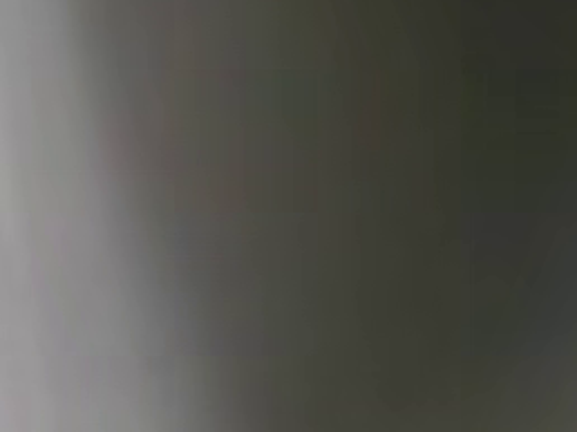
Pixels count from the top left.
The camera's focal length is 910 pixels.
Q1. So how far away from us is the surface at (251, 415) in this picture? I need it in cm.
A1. 5.4 cm from the camera.

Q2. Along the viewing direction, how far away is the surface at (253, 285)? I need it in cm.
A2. 5.1 cm from the camera.

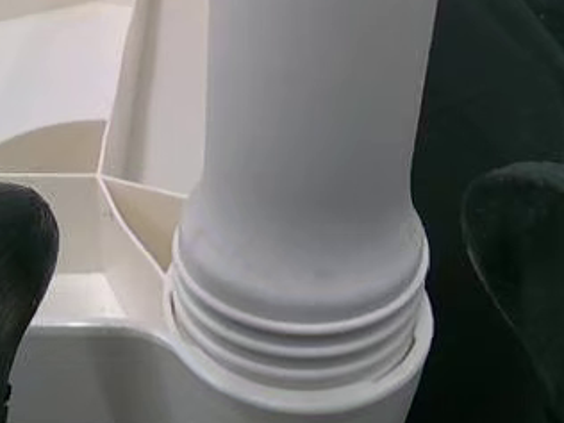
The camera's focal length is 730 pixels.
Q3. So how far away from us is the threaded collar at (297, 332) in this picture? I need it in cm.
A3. 11.8 cm from the camera.

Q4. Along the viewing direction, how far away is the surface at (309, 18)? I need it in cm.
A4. 9.2 cm from the camera.

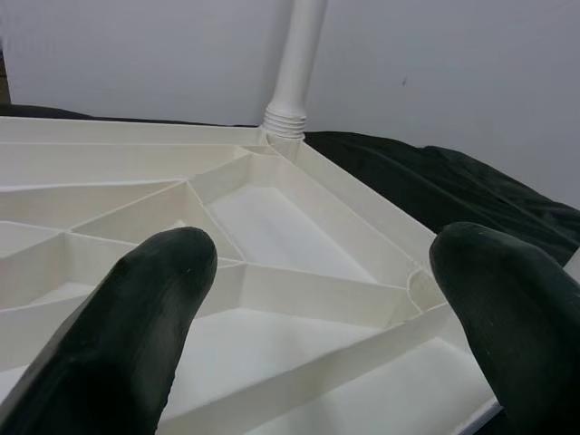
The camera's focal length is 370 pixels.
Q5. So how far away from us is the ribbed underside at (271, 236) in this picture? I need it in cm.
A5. 31.5 cm from the camera.

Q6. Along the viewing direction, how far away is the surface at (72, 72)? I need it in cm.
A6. 40.3 cm from the camera.

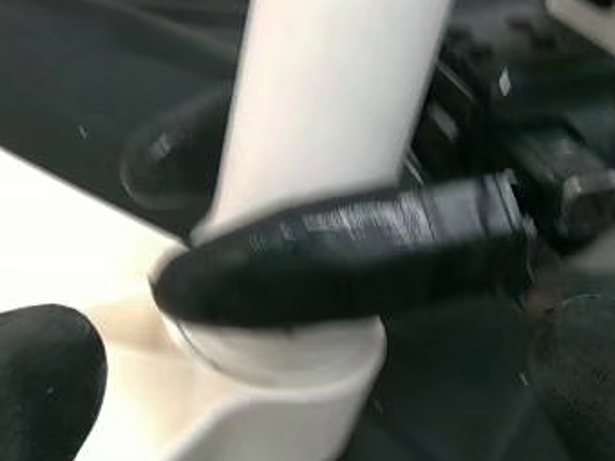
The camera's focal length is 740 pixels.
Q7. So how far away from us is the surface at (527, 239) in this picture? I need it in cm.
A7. 14.6 cm from the camera.

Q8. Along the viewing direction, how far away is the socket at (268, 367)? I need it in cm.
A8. 17.8 cm from the camera.

